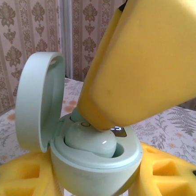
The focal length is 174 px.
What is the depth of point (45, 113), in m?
0.084
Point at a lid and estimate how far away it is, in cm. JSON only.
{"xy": [38, 102], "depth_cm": 5.2}
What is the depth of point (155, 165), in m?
0.066
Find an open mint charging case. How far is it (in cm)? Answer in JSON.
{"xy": [96, 167], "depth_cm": 5.7}
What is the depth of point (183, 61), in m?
0.038
